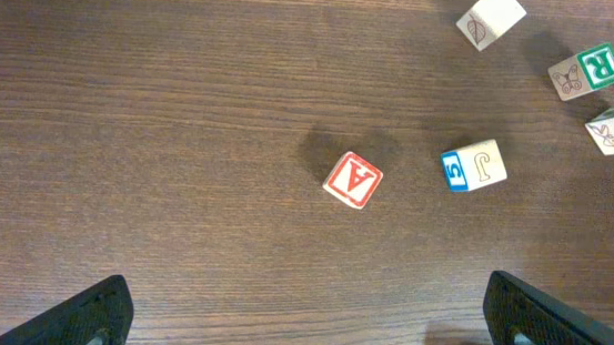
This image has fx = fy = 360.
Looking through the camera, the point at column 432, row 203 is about 28.3 cm away.
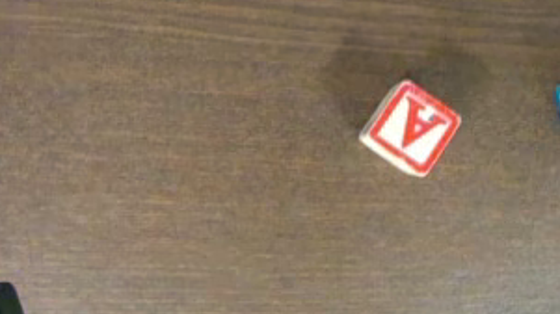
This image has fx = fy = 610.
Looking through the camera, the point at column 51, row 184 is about 28.2 cm away.
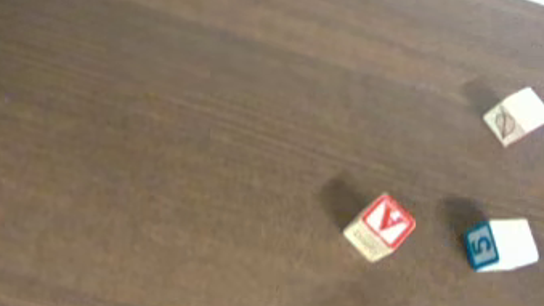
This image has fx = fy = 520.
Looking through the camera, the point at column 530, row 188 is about 44.7 cm away.
